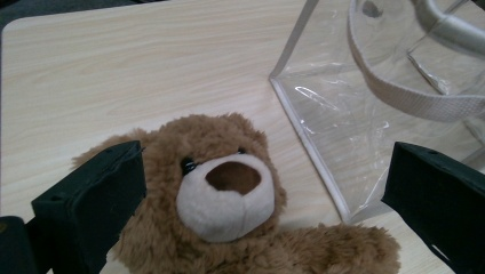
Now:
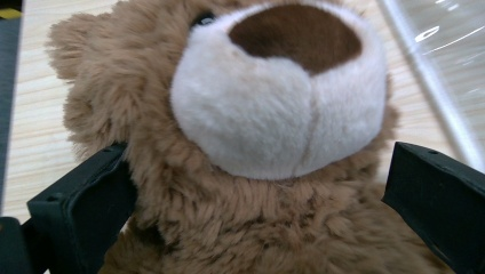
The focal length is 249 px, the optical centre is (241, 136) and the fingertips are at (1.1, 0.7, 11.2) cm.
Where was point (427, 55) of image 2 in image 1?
[309, 135]
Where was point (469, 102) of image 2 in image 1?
[333, 165]
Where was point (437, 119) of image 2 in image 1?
[318, 178]
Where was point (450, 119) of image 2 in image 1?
[326, 177]
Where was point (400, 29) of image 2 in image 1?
[292, 118]
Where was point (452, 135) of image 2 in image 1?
[328, 187]
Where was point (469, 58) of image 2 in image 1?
[332, 136]
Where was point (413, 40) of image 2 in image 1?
[300, 125]
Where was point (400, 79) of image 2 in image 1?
[296, 152]
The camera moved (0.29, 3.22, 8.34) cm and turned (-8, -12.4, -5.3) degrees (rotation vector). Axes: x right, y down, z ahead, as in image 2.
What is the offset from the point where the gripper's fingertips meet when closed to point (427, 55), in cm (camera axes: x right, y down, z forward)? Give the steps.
In image 1: (309, 135)
Lens distortion: small
With the camera's turn undone = (309, 135) rotated by (8, 12.4, 5.3) degrees = (374, 108)
Disparity in x = 374 - 427 = -53 px
Pixels from centre = 374 - 241 = 133 px
Depth = (focal length · move right - pixels from centre · move ahead) / disparity = (249 · 0.29 - 133 · 8.34) / (-53) = (72.21 - 1109.22) / (-53) = -1037.01 / (-53) = 19.6 cm
Right of the camera ≈ 14.8 cm
Down from the camera ≈ -6.5 cm
From the fingertips = (right, down, depth) - fingertips = (14.8, -6.5, 19.6) - (1.1, 0.7, 11.2) = (13.7, -7.2, 8.4) cm
Would the fingertips close on that exact spot? no
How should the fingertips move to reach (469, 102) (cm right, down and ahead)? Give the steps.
In image 1: (333, 165)
Lens distortion: small
With the camera's turn undone = (333, 165) rotated by (8, 12.4, 5.3) degrees = (398, 143)
Disparity in x = 398 - 469 = -71 px
Pixels from centre = 398 - 241 = 157 px
Depth = (focal length · move right - pixels from centre · move ahead) / disparity = (249 · 0.29 - 157 · 8.34) / (-71) = (72.21 - 1309.38) / (-71) = -1237.17 / (-71) = 17.4 cm
Right of the camera ≈ 16.1 cm
Down from the camera ≈ -2.4 cm
From the fingertips = (right, down, depth) - fingertips = (16.1, -2.4, 17.4) - (1.1, 0.7, 11.2) = (15.0, -3.1, 6.2) cm
Would the fingertips close on that exact spot? no
